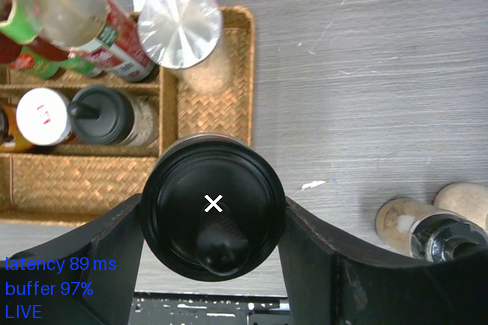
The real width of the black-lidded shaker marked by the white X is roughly 6.0cm.
